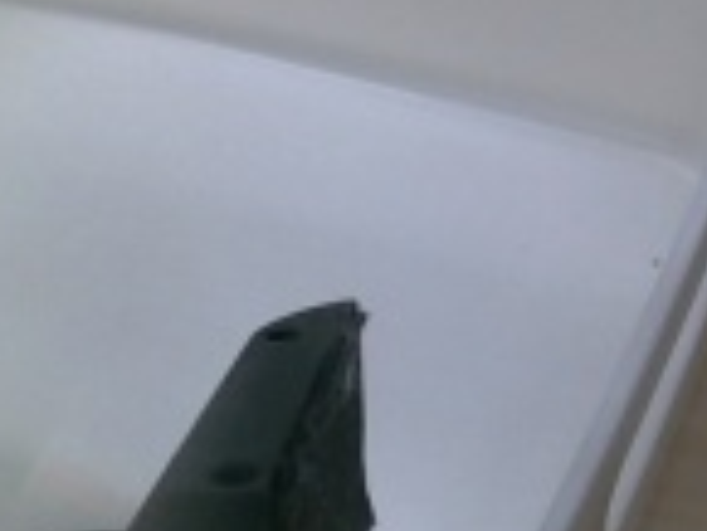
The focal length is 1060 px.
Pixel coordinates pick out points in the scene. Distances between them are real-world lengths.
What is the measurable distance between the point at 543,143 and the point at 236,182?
78mm

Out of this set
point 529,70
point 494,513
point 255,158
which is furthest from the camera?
point 255,158

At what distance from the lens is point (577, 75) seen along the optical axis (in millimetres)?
252

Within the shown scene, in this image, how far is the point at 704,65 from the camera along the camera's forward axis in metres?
0.227

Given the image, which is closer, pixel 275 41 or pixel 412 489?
pixel 412 489

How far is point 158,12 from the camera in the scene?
31.6 cm

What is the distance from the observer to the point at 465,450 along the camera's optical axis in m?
0.216

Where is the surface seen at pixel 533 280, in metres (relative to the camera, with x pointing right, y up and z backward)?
(0.042, -0.003, -0.238)

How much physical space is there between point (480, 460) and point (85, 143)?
0.478ft

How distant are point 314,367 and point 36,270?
19.5 centimetres

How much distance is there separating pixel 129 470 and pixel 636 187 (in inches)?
5.18

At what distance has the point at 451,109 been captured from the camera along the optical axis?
27.7cm

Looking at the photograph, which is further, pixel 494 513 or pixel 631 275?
pixel 631 275

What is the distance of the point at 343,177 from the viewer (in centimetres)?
27.0

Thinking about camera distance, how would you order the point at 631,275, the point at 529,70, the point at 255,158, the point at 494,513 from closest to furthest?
the point at 494,513 → the point at 631,275 → the point at 529,70 → the point at 255,158

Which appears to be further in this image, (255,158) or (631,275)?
(255,158)

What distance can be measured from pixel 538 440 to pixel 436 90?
107 millimetres

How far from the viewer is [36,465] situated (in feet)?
0.774

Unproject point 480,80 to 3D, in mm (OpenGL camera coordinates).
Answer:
(33, 47, -271)

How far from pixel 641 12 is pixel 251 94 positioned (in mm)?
113

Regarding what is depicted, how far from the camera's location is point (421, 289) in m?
0.244

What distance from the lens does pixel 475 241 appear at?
9.80 inches

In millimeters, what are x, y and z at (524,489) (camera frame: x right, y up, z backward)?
(34, -45, -207)
